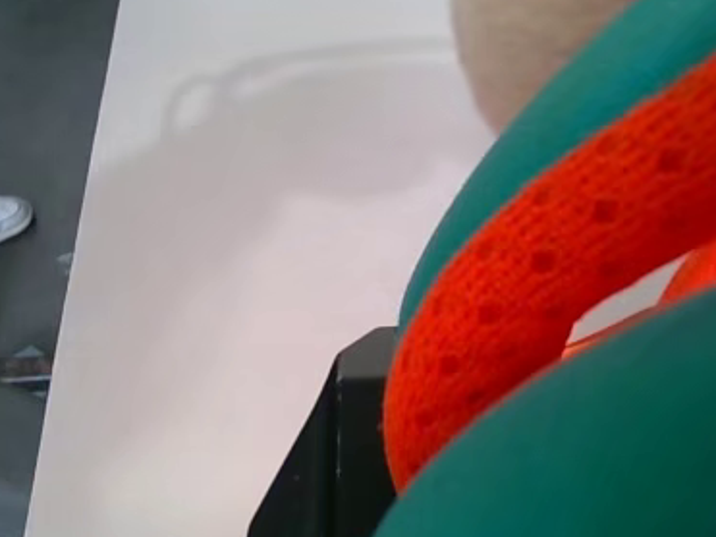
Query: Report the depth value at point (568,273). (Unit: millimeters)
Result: 67 mm.
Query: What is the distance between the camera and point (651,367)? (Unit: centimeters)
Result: I'd say 6.4 cm.
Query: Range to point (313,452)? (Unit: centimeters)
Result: Roughly 7.6 cm from the viewpoint.
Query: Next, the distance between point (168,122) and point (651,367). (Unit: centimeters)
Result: approx 30.7 cm
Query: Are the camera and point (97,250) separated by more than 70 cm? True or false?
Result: false
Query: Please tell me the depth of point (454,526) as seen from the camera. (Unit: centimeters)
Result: Depth: 6.8 cm.
